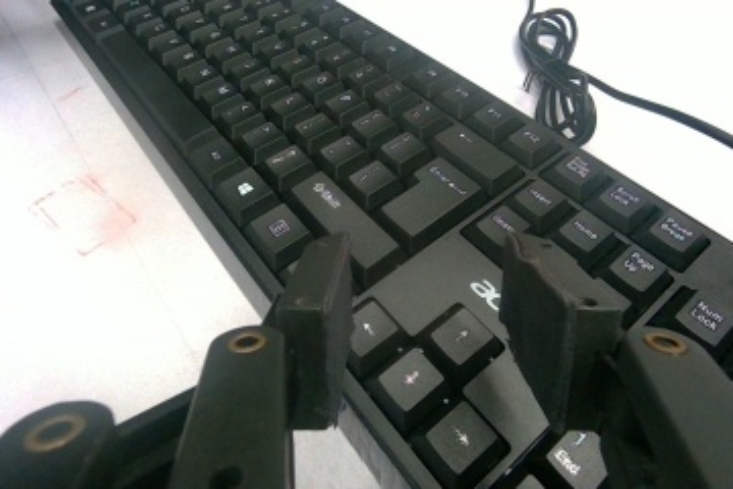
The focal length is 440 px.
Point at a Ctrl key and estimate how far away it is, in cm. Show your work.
Pixel: (275, 233)
Edges: (260, 251), (300, 220)
Size in pixels = sqrt((300 - 260)**2 + (251 - 220)**2) = 51 px
Actual size ~ 1.7 cm
Depth = focal length * actual size / size in pixels = 440 * 1.7 / 51 = 14.7 cm
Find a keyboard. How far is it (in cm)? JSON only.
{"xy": [320, 133], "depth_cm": 17.6}
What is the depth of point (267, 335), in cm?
7.0
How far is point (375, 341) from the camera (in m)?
0.12
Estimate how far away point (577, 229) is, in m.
0.14
